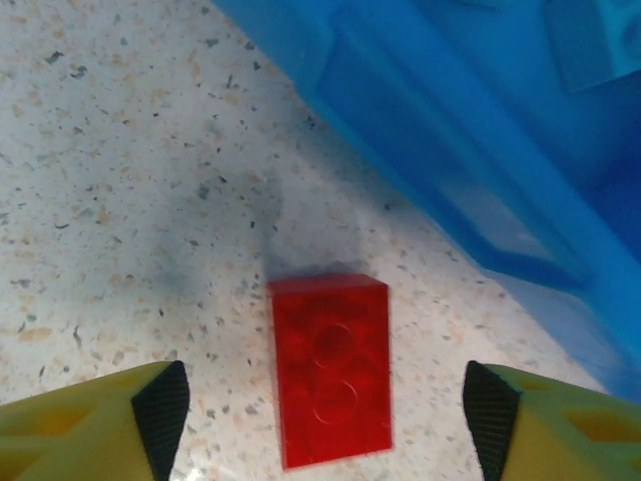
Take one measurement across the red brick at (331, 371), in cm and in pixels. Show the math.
Physical span ~ 3.1 cm
Opposite edges: (278, 375), (389, 367)
Apparent span = sqrt((389 - 278)**2 + (375 - 367)**2) = 111 px
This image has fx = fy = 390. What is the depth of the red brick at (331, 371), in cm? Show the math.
Distance = focal length * physical span / apparent span = 390 * 3.1 / 111 = 10.9 cm
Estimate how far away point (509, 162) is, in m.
0.07
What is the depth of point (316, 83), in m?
0.09
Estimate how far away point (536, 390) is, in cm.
7.4
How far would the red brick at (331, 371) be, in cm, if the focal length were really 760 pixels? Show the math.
Distance = focal length * physical span / apparent span = 760 * 3.1 / 111 = 21.2 cm
